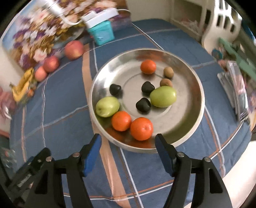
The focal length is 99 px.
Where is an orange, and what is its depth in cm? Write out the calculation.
Location: (121, 121)
Opposite edges: (118, 131), (124, 111)
Size in the image = √((124 - 118)² + (131 - 111)²) = 21 px
Physical size ≈ 3.7 cm
Depth = focal length · physical size / size in the image = 99 · 3.7 / 21 = 17.4 cm
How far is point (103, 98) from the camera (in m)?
0.17
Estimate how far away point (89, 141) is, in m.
0.19
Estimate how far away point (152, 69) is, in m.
0.20
